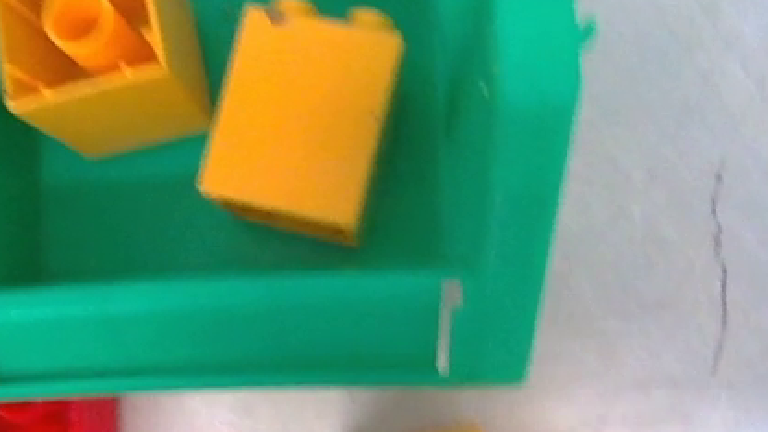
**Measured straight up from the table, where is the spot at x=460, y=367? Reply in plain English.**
Its height is 34 mm.

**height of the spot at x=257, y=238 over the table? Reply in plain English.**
Its height is 0 mm.

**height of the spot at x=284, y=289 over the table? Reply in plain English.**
It's 45 mm up.

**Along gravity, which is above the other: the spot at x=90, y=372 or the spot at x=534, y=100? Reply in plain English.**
It's the spot at x=534, y=100.

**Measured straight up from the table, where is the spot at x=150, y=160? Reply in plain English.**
It's 0 mm up.

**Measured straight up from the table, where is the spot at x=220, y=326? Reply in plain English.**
It's 41 mm up.

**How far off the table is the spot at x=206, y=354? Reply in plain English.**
It's 37 mm up.

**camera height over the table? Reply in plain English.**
It's 170 mm up.

